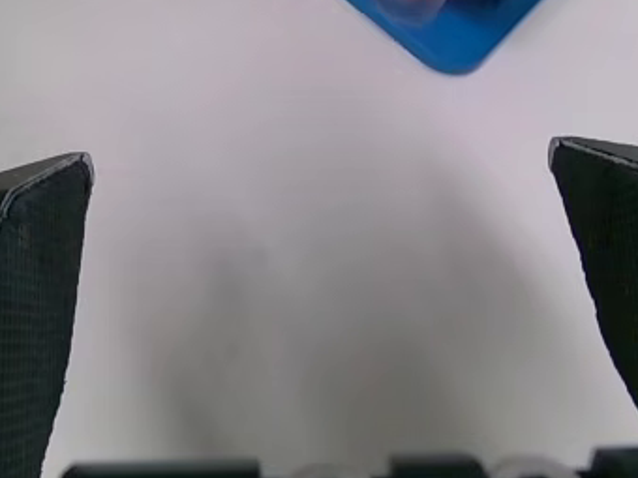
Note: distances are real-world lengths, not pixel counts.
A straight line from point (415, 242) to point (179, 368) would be 0.07 m long.
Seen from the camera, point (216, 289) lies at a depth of 0.18 m.
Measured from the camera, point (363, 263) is 0.20 m away.
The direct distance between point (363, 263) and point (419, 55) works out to 0.08 m.
